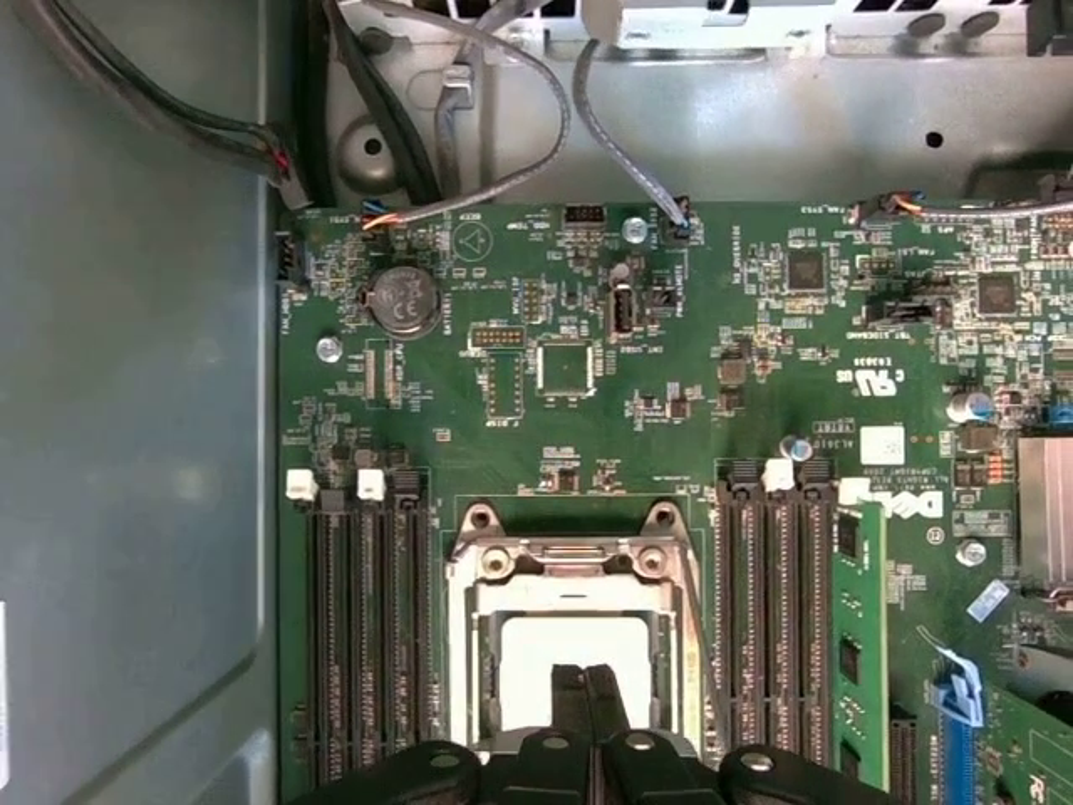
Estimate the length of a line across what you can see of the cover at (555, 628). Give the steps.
True size ≈ 7.7 cm
Edges: (447, 629), (701, 627)
Apparent size = √((701 - 447)² + (629 - 627)²) = 254 px
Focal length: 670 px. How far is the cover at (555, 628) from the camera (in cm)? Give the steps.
Distance = focal length · true size / apparent size = 670 · 7.7 / 254 = 20.3 cm
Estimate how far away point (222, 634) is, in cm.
17.5
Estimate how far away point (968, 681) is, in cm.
18.6
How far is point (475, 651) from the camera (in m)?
0.20
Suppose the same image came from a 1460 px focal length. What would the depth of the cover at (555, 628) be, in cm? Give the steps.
Distance = focal length · true size / apparent size = 1460 · 7.7 / 254 = 44.3 cm
